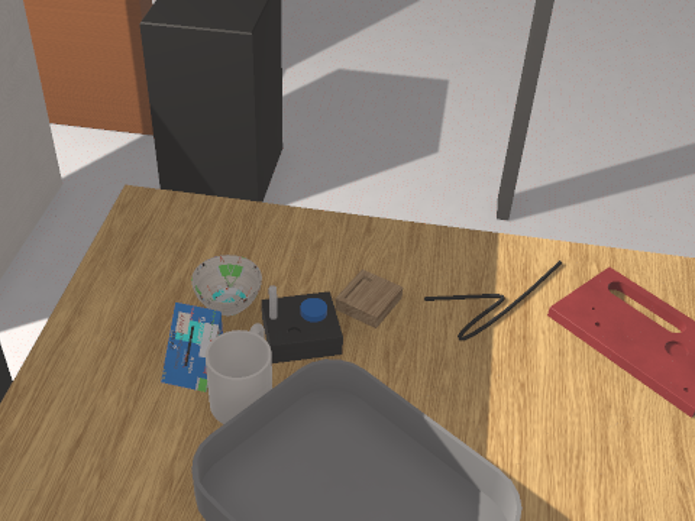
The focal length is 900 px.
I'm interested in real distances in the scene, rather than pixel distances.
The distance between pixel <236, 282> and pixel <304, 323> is 12.3 cm.
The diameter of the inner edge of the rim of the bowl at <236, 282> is 8.3 cm.
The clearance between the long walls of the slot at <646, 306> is 2.7 cm.
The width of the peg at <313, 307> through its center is 3.2 cm.
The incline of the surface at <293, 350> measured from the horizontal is 89°.
